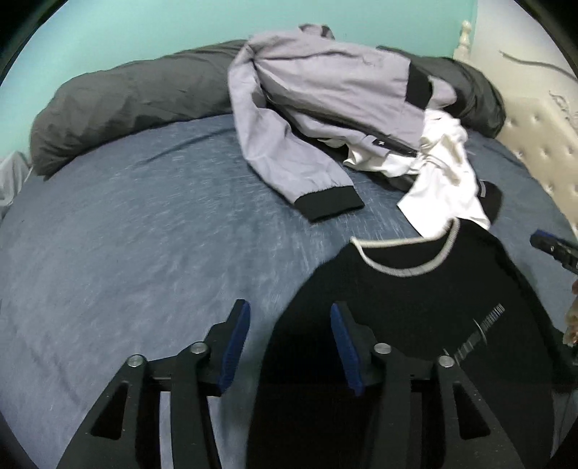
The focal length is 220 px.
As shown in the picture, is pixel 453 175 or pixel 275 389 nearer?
pixel 275 389

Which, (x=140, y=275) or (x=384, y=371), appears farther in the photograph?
(x=140, y=275)

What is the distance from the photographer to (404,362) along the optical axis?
0.212 ft

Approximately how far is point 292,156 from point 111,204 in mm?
290

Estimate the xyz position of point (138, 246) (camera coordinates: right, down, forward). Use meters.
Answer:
(-0.182, -0.001, 0.220)

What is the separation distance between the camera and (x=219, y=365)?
2.69 inches

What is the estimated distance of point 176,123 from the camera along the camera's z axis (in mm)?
391

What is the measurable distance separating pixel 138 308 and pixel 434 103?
0.512 m

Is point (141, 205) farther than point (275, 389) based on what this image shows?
Yes

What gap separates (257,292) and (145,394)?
0.155 meters

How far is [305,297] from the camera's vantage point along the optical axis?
200 millimetres

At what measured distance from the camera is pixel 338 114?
27.7cm

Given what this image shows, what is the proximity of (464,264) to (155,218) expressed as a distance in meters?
0.401

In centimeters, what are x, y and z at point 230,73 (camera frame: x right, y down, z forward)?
(-11.0, -32.0, 30.3)

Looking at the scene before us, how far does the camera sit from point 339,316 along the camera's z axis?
0.101 m

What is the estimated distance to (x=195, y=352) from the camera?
70 millimetres

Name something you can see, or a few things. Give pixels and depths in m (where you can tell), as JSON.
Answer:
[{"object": "cream tufted headboard", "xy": [542, 144]}, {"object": "blue bedsheet", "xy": [144, 252], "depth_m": 0.216}, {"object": "black sweatshirt", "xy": [415, 314], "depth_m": 0.188}, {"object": "dark grey rolled duvet", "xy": [126, 105], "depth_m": 0.304}, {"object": "teal wall", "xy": [126, 32]}]

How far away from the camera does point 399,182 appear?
0.986 feet
